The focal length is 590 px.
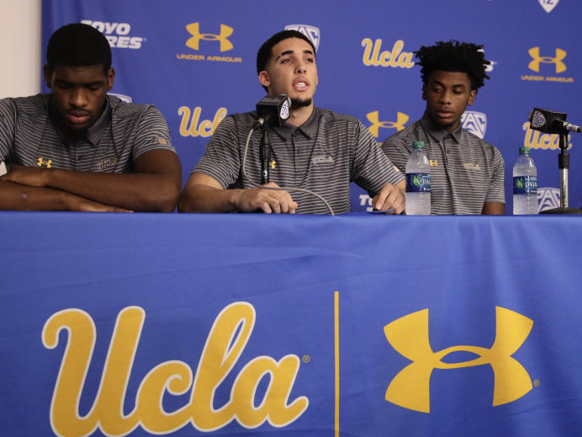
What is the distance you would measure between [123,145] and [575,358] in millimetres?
1406

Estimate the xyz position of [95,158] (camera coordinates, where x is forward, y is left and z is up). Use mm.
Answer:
(1871, 615, 189)

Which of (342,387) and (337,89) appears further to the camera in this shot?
(337,89)

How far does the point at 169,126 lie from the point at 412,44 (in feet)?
4.52

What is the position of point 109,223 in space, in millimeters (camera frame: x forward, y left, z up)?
(1134, 345, -9)

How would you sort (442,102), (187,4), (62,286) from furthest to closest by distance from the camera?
(187,4)
(442,102)
(62,286)

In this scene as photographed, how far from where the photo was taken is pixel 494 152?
260cm

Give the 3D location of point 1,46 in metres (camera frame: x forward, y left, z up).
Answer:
(2.85, 1.38, 0.82)

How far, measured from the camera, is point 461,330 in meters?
1.23

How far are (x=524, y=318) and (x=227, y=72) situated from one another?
215 centimetres

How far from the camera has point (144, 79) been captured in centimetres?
290

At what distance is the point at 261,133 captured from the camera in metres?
1.52

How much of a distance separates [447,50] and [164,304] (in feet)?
6.44

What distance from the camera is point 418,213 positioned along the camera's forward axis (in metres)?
1.71

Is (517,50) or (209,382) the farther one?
(517,50)

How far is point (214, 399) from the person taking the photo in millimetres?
1142

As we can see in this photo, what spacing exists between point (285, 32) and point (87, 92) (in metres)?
0.78

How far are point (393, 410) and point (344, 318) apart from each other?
212 millimetres

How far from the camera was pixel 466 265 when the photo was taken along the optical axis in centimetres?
124

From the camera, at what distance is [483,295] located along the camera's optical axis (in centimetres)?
124

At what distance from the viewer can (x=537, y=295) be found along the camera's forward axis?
1.26 metres

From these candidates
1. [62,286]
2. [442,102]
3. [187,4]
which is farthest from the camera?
[187,4]

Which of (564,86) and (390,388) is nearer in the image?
(390,388)
